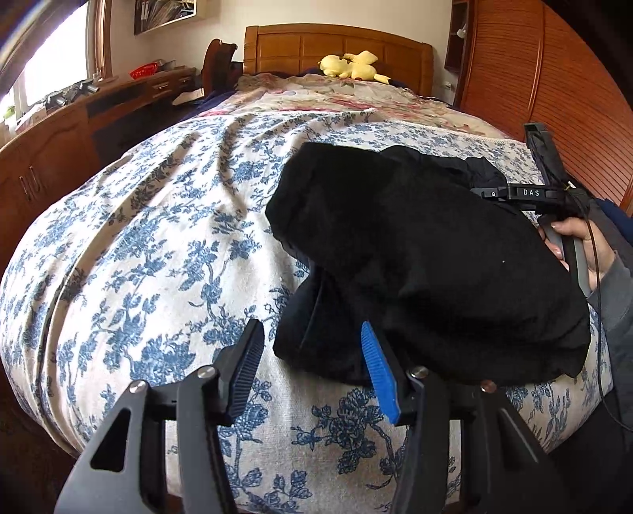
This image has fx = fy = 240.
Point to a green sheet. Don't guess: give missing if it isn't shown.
missing
